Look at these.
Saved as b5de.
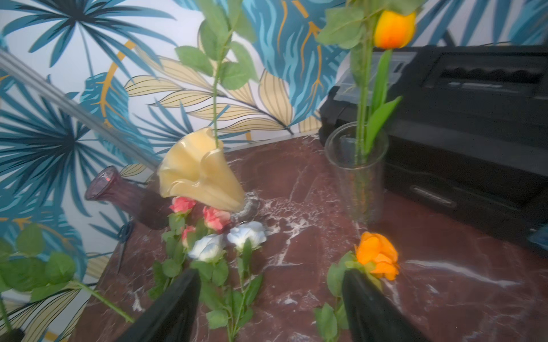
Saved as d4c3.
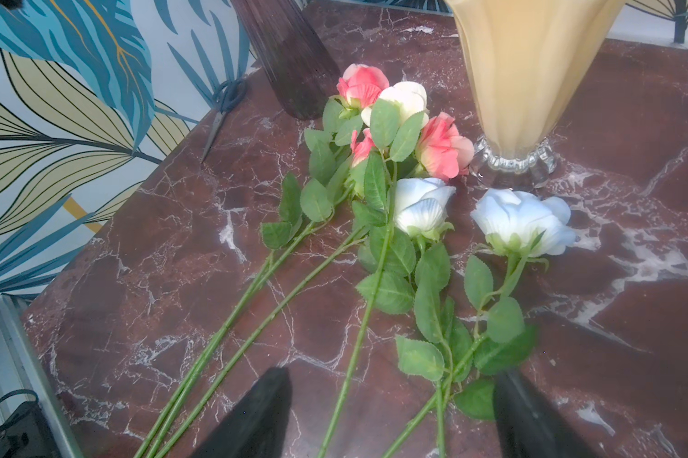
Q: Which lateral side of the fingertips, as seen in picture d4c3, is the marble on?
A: right
